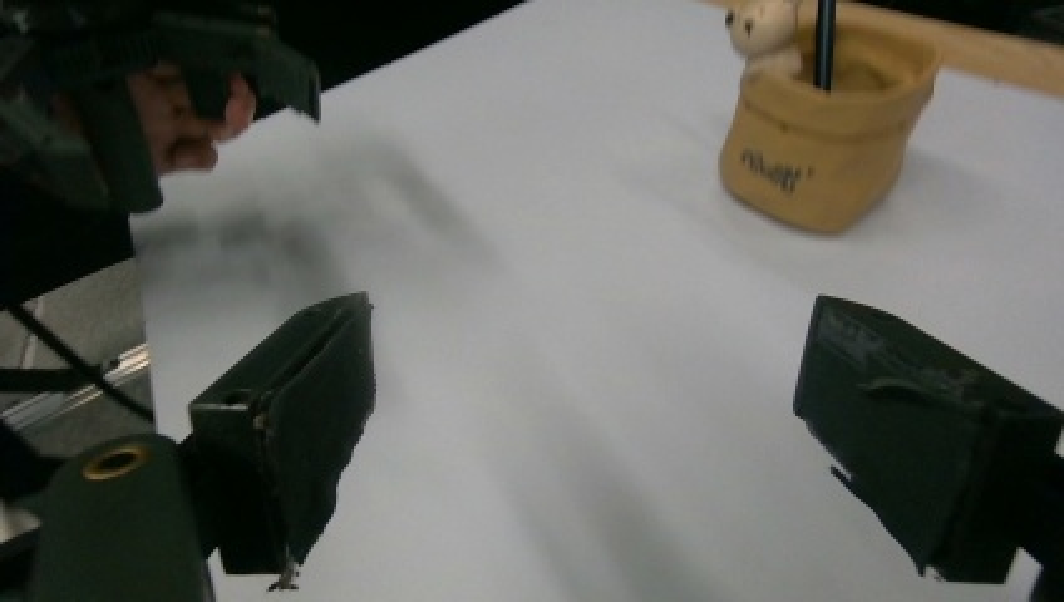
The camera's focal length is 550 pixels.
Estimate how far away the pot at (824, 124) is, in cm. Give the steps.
Actual size ≈ 7.7 cm
Edge pixels: (741, 83), (903, 152)
Size in the image = √((903 - 741)² + (152 - 83)²) = 176 px
Depth = focal length × actual size / size in the image = 550 × 7.7 / 176 = 24.1 cm
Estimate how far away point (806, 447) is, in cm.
20.4
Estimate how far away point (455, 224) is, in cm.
33.6
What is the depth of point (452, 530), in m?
0.210
